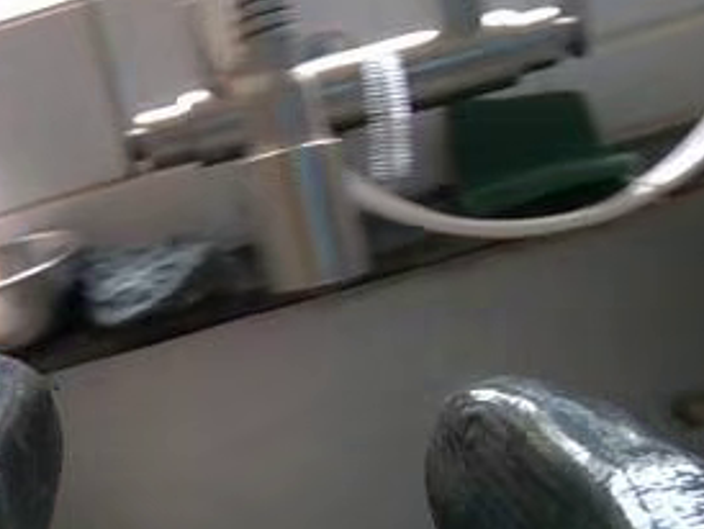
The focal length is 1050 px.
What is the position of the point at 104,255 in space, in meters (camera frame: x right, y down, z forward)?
(-0.105, -0.004, 0.430)

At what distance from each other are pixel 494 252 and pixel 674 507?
350mm

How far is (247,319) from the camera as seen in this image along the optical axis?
409mm

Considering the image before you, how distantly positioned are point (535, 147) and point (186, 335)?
0.170 metres

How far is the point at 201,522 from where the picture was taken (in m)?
0.429

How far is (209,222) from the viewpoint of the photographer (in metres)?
0.449

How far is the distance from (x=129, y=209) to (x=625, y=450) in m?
0.384

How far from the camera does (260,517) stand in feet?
1.424

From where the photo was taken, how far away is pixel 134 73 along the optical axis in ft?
1.384

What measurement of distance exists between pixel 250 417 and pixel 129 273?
0.254 ft

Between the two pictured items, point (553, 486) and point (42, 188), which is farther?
point (42, 188)

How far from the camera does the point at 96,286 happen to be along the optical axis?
0.408 metres

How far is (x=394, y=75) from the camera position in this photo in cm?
37.8

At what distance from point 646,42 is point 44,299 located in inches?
11.20

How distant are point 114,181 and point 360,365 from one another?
132 mm

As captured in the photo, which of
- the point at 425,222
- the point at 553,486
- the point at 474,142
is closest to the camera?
the point at 553,486

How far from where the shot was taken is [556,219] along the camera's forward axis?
1.347 feet

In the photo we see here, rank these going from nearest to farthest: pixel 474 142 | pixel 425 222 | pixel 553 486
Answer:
pixel 553 486, pixel 425 222, pixel 474 142

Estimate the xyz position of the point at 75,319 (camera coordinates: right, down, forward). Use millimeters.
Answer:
(-112, 22, 408)

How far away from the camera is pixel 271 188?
0.744 ft

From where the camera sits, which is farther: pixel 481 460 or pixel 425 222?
pixel 425 222

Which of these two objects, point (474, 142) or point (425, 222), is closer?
point (425, 222)

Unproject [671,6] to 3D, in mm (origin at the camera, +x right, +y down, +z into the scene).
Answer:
(136, -111, 482)
